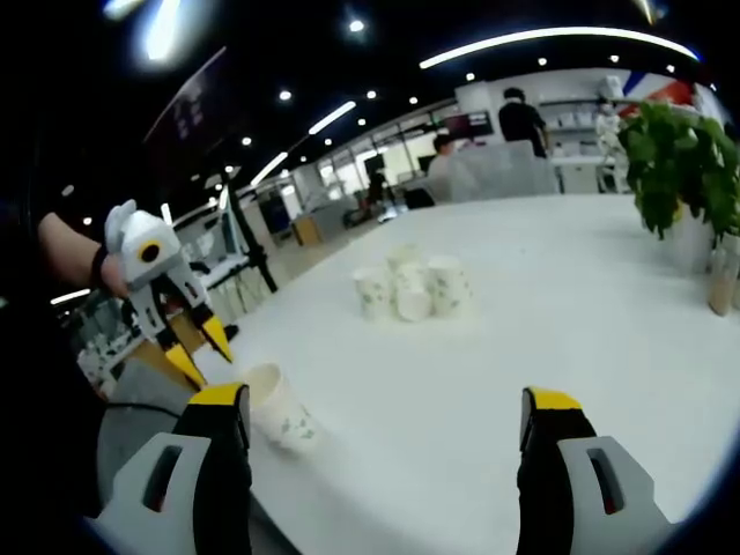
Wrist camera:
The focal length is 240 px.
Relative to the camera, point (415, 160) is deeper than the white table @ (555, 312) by 4.68 metres.
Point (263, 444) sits 0.23 metres from the camera.
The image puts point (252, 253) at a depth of 0.82 metres.
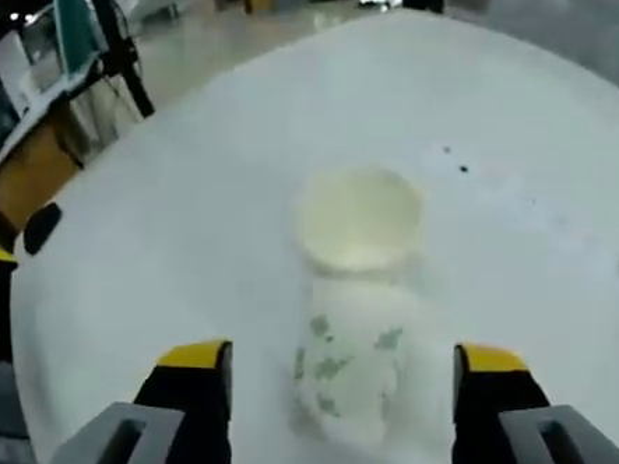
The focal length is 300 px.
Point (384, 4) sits 3.51 metres from the camera.
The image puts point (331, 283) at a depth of 0.15 metres.
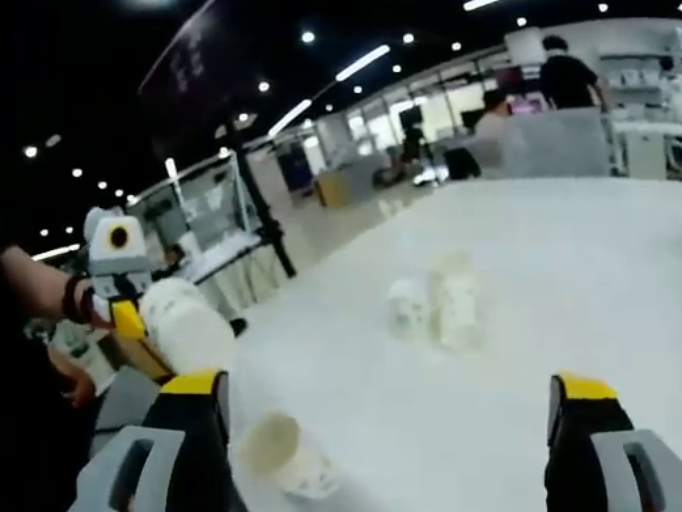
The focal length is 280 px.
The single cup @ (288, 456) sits 0.18 metres from the camera.
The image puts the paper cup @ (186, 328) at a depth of 0.16 metres.
